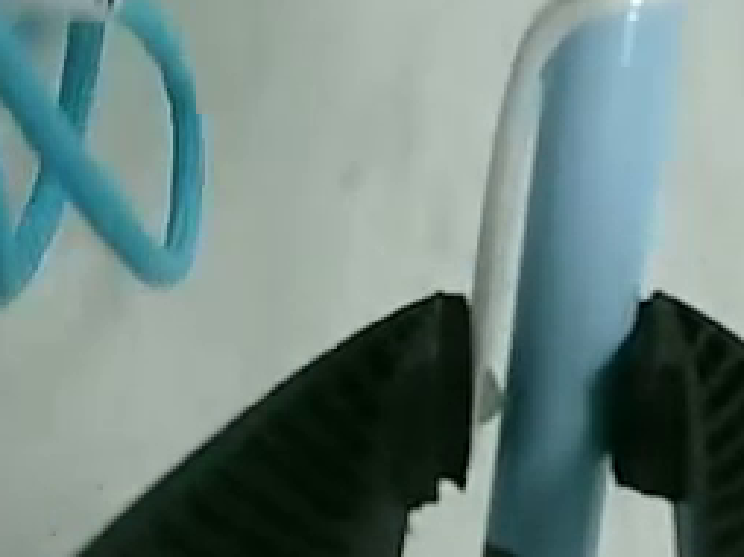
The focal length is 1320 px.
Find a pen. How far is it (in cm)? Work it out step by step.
Position in the image: (581, 148)
Edge pixels: (473, 330), (615, 351)
Size in pixels = √((615 - 473)² + (351 - 330)²) = 144 px
Physical size ≈ 1.5 cm
Depth = focal length × physical size / size in pixels = 1320 × 1.5 / 144 = 13.8 cm
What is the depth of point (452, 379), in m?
0.13
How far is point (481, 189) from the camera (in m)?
0.27
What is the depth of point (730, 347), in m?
0.13
